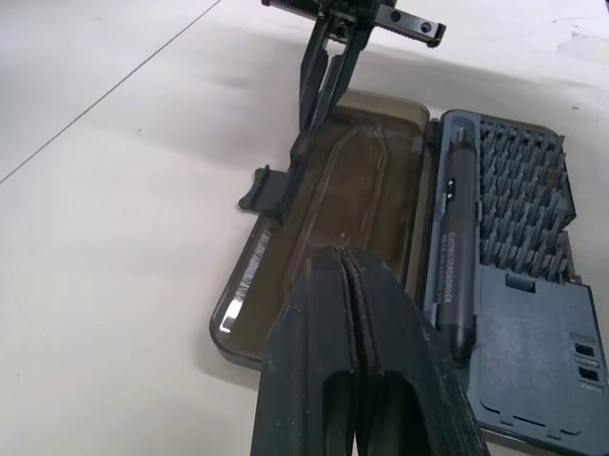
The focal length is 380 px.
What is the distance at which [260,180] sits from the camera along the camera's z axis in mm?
224

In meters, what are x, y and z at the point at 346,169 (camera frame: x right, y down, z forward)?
(0.027, -0.038, 0.237)

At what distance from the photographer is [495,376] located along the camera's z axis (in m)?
0.153

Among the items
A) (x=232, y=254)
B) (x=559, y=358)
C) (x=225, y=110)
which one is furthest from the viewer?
(x=225, y=110)

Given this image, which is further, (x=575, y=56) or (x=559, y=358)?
(x=575, y=56)

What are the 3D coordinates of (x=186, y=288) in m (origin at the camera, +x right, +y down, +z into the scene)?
(-0.059, 0.029, 0.189)

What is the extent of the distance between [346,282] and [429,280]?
116mm

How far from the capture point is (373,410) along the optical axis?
0.062 metres

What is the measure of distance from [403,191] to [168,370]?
0.528 feet

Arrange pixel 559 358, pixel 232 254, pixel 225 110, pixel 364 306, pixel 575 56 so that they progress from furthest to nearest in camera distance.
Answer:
pixel 575 56
pixel 225 110
pixel 232 254
pixel 559 358
pixel 364 306

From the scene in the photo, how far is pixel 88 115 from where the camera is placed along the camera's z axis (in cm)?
28.2

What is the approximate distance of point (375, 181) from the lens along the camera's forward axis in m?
0.233

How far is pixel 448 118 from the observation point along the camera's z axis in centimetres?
25.2

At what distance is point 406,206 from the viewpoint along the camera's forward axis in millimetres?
222

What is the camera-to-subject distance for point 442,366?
0.202 feet

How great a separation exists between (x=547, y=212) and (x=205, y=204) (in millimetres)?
194

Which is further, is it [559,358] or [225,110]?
[225,110]

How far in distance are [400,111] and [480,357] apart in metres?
0.178

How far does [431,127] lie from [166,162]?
0.180 m

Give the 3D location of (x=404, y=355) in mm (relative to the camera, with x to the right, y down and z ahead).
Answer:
(16, 21, 61)

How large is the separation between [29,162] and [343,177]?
21.2 centimetres

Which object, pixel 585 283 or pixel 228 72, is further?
pixel 228 72

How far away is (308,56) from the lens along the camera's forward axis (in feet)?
0.774
